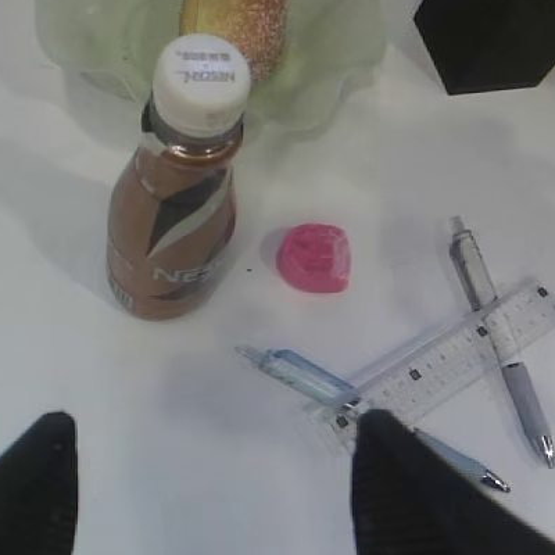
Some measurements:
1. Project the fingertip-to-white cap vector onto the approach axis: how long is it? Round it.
5 inches
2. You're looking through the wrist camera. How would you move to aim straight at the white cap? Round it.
0 inches to the left; 2 inches up
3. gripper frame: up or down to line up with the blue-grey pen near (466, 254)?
down
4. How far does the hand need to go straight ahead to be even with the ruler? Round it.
9 inches
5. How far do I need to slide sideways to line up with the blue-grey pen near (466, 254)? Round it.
6 inches to the right
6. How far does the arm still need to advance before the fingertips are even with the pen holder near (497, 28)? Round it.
13 inches
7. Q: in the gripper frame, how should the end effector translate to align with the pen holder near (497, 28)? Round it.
7 inches to the right; 3 inches up
